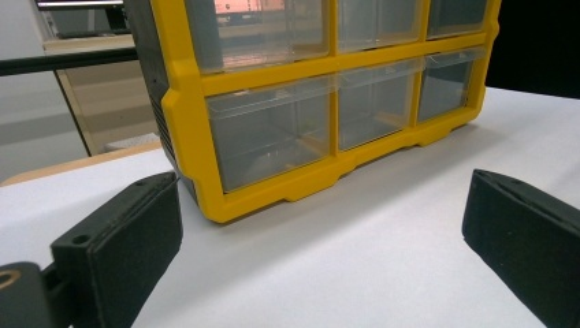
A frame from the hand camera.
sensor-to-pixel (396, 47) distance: 0.29 m.
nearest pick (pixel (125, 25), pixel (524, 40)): Pixel (524, 40).
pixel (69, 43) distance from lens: 1.08 m.
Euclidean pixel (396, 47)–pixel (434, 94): 0.11 m.
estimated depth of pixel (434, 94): 0.36 m.
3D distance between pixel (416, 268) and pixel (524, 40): 1.00 m.
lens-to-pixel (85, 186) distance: 0.33 m.
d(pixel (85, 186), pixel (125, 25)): 1.57 m.
